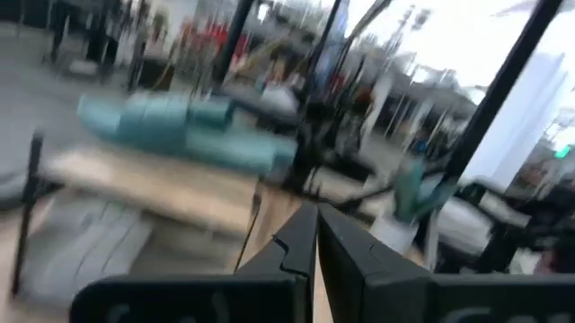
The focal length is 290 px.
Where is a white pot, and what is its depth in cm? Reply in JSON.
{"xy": [393, 232], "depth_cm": 64.8}
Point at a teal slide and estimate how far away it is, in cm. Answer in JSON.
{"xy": [158, 125], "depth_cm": 34.6}
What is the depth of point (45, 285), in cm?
28.1
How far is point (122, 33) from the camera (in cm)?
340.5
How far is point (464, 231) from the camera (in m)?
0.773
